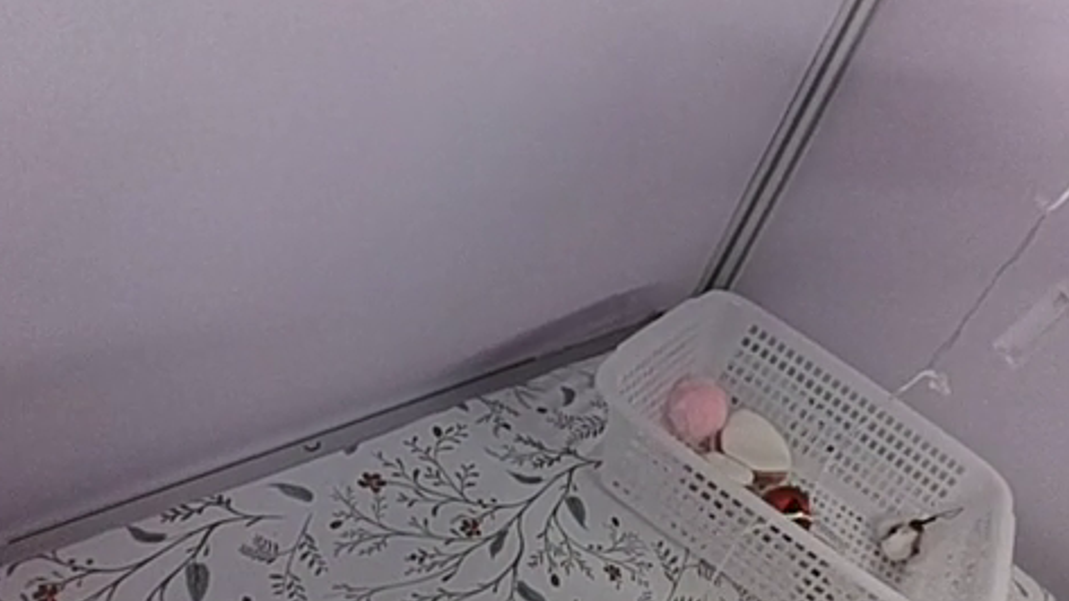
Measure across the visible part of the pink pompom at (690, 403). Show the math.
Actual span: about 5.4 cm
Edges: (674, 387), (717, 430)
Apparent span = sqrt((717 - 674)^2 + (430 - 387)^2) = 61 px
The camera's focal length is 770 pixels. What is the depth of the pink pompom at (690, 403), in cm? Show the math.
Depth = focal length * actual span / apparent span = 770 * 5.4 / 61 = 68.2 cm
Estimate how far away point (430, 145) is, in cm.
45.6
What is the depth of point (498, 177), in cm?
52.7
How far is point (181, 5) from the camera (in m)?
0.273
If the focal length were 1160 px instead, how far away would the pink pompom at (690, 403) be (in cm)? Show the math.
Depth = focal length * actual span / apparent span = 1160 * 5.4 / 61 = 102.7 cm
